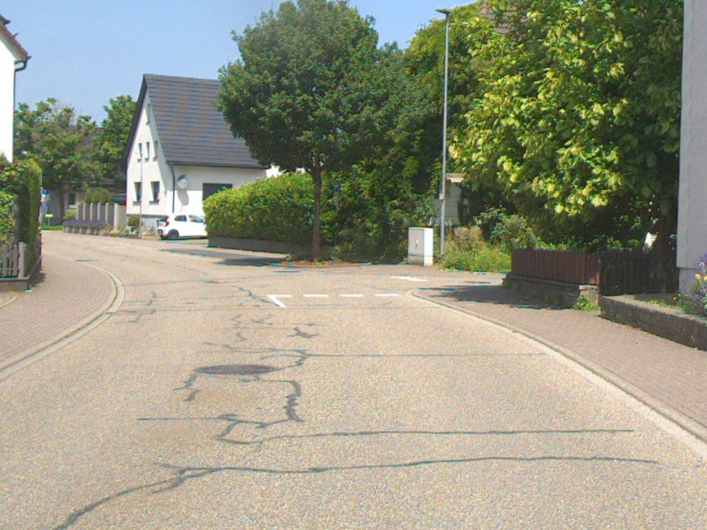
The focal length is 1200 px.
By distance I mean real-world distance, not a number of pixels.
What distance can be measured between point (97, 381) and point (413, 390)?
10.7ft

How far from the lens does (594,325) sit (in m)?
17.6

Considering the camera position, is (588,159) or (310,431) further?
(588,159)

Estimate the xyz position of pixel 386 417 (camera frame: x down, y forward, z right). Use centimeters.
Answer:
(118, 987, 27)

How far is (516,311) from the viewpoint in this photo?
66.9 feet

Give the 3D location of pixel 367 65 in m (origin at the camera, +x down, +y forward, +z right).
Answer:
(-5.83, 36.98, 0.43)

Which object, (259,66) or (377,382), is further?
(259,66)

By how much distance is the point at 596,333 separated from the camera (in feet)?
53.8

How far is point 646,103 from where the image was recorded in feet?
65.6

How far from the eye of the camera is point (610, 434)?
895 cm

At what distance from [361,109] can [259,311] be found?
16551 millimetres

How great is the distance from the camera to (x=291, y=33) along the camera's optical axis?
1448 inches

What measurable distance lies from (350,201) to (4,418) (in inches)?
1399

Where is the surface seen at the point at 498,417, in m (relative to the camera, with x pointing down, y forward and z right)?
(1.18, 9.71, 1.17)

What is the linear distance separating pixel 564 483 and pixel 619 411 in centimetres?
291

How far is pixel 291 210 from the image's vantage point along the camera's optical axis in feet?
160

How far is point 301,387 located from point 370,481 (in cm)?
437

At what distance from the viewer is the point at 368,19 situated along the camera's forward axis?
1539 inches

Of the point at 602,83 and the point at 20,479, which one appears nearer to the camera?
the point at 20,479

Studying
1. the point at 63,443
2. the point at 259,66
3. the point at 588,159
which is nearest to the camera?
the point at 63,443

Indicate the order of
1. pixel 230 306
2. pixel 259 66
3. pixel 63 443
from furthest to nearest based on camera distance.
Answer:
1. pixel 259 66
2. pixel 230 306
3. pixel 63 443

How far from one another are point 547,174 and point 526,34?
4.99 meters

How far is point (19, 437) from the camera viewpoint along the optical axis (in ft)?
29.9
